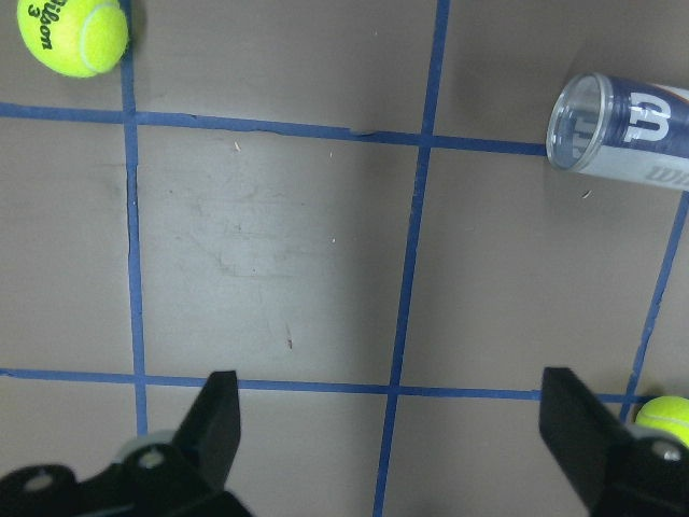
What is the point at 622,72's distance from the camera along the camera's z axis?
1.336ft

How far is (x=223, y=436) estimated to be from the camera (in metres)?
0.13

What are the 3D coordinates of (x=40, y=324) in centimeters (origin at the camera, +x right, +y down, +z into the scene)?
(-27.6, 6.0, 44.4)

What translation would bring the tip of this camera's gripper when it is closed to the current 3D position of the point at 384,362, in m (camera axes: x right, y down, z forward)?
(0.018, 0.061, 0.317)

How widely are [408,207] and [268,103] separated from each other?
5.59 inches

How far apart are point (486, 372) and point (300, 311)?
0.618 feet

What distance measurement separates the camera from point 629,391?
0.50m

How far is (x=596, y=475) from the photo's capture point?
10.9 cm

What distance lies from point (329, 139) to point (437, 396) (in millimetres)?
266

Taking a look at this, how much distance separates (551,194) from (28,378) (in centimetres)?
49.7

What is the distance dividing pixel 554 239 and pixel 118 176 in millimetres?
374

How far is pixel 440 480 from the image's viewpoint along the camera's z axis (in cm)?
52.3

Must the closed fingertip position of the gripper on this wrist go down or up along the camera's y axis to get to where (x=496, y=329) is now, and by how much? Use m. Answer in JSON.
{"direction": "down", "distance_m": 0.029}

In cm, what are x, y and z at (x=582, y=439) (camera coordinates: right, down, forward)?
(5.3, 4.3, 11.7)

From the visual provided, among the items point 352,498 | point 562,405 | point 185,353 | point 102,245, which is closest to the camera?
point 562,405

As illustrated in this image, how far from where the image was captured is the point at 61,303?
438 millimetres

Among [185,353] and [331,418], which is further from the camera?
[331,418]

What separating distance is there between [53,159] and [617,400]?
0.56 metres

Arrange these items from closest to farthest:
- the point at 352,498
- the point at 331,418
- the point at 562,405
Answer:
the point at 562,405 → the point at 331,418 → the point at 352,498

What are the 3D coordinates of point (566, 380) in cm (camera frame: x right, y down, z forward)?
(5.6, 3.2, 13.1)

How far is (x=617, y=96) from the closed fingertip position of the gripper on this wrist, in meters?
0.29

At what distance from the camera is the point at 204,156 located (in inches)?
16.00

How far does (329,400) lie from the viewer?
0.48 meters

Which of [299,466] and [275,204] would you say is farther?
[299,466]

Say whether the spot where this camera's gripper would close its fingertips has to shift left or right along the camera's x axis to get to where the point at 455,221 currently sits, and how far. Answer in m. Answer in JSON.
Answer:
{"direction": "right", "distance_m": 0.077}

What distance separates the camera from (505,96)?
40.6cm

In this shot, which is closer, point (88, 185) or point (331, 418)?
point (88, 185)
